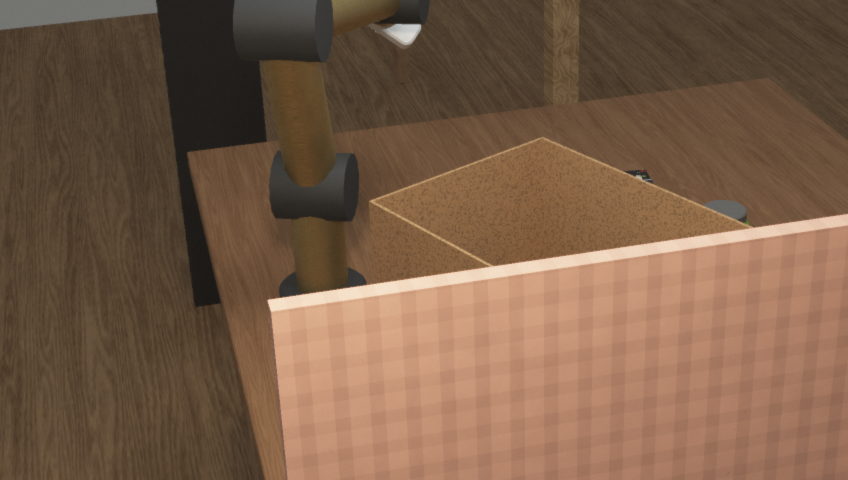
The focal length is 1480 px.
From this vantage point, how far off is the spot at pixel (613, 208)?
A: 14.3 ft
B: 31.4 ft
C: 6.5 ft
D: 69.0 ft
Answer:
C
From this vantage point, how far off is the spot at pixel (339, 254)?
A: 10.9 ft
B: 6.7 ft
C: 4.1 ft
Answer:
B
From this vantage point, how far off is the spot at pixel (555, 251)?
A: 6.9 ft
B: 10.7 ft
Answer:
A
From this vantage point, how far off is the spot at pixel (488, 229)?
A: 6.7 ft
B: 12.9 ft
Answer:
A
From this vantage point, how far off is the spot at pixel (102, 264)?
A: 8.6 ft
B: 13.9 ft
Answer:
B
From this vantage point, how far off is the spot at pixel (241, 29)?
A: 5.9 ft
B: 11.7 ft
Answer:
A
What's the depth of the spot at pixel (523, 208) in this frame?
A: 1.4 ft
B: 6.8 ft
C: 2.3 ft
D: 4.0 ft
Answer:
B
